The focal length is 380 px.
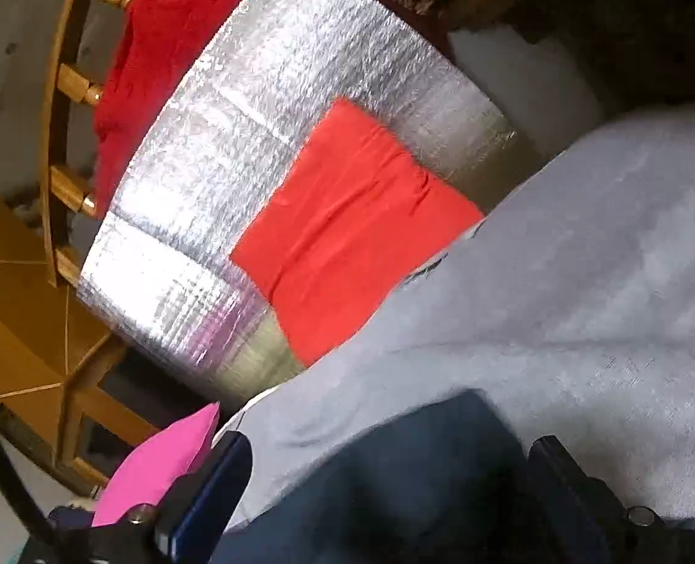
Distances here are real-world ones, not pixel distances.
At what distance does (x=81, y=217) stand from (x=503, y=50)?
1.16 meters

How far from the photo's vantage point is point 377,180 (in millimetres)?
591

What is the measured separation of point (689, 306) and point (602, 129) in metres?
0.30

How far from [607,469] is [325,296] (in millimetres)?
518

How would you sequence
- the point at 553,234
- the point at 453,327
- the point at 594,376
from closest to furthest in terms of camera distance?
the point at 594,376 < the point at 553,234 < the point at 453,327

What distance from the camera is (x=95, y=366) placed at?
81.7cm

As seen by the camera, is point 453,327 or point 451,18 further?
point 451,18

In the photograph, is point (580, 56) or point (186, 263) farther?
point (186, 263)

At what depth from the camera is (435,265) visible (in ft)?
1.60

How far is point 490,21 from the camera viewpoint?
56.6 centimetres

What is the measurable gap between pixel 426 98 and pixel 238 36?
1.271ft

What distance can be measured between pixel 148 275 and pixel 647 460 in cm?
95.4

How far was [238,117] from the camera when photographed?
0.69 meters

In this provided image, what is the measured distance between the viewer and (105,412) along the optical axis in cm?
77.2

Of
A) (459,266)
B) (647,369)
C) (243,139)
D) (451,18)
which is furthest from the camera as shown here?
(243,139)

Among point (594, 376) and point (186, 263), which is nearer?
point (594, 376)

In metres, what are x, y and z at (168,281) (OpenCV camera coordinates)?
(-0.430, -0.011, 0.841)

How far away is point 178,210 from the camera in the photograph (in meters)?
0.77

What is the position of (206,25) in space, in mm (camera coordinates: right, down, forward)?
(-300, -534, 610)

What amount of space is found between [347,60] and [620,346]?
0.66 metres

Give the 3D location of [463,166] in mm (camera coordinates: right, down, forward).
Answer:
(222, -233, 703)

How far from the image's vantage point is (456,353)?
1.004 ft

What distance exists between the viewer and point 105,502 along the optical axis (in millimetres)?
508
